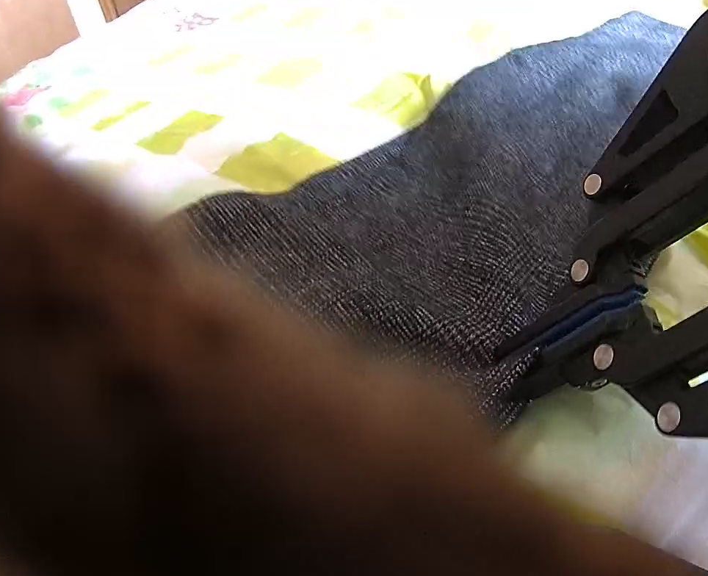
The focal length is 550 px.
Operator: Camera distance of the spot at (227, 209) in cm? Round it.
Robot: about 23 cm
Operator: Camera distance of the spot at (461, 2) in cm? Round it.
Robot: about 49 cm
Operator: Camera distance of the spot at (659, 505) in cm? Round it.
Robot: about 14 cm
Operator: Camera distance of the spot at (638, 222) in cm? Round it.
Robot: about 13 cm
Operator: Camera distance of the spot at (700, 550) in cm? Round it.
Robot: about 12 cm
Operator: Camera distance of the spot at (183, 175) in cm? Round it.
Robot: about 32 cm
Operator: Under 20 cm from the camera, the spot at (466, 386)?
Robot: yes
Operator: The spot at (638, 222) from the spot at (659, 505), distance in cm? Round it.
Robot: about 8 cm
